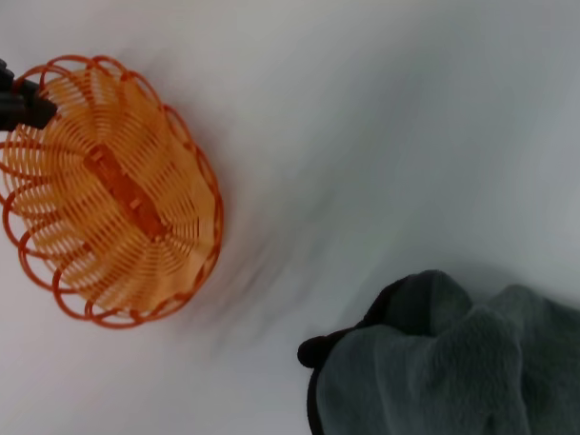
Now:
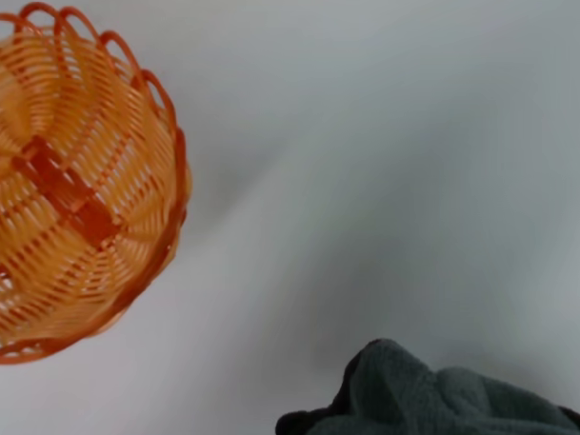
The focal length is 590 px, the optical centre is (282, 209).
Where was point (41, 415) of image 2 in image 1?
[103, 396]
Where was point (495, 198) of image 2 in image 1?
[552, 150]
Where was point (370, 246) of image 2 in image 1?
[422, 208]
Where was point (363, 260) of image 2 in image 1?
[415, 223]
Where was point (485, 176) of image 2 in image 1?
[540, 127]
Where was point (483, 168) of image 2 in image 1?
[538, 118]
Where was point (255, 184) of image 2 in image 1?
[297, 152]
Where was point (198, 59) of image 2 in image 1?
[224, 20]
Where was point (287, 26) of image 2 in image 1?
out of view
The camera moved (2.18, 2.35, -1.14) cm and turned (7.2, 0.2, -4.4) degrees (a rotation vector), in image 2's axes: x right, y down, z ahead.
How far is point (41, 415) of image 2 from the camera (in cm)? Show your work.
Match in image 1: (103, 396)
Lens distortion: small
With the camera's turn undone = (103, 396) rotated by (-7.2, -0.2, 4.4) degrees = (75, 466)
Disparity in y = 466 − 415 = 51 px
Pixels from centre = 466 − 209 = 257 px
Depth = (focal length × move down − pixels from centre × move ahead) ÷ disparity = (590 × 2.35 − 257 × (-1.14)) ÷ 51 = (1386.5 − (-292.98)) ÷ 51 = 1679.48 ÷ 51 = 32.9 cm
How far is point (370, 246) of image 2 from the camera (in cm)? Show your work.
Match in image 1: (422, 208)
Lens distortion: small
With the camera's turn undone = (422, 208) rotated by (-7.2, -0.2, 4.4) degrees = (418, 293)
Disparity in x = 418 − 370 = 48 px
Pixels from centre = 418 − 282 = 136 px
Depth = (focal length × move right − pixels from centre × move ahead) ÷ disparity = (590 × 2.18 − 136 × (-1.14)) ÷ 48 = (1286.2 − (-155.04)) ÷ 48 = 1441.24 ÷ 48 = 30.0 cm
